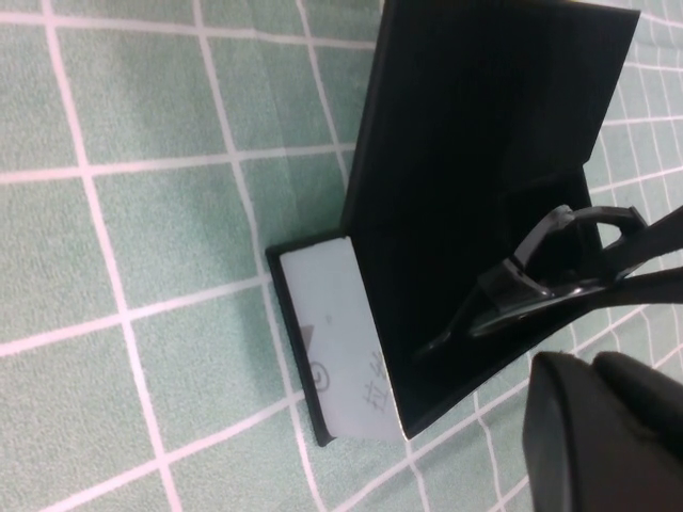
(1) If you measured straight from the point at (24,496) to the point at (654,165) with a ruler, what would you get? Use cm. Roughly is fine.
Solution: 43 centimetres.
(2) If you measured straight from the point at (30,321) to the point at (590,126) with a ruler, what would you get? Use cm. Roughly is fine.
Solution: 22 centimetres.
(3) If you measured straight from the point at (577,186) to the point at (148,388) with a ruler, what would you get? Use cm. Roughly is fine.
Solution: 20 centimetres.
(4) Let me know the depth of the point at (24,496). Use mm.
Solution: 149 millimetres.
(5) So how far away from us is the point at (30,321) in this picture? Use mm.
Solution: 156 millimetres.
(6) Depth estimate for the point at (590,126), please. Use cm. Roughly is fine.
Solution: 27 centimetres.
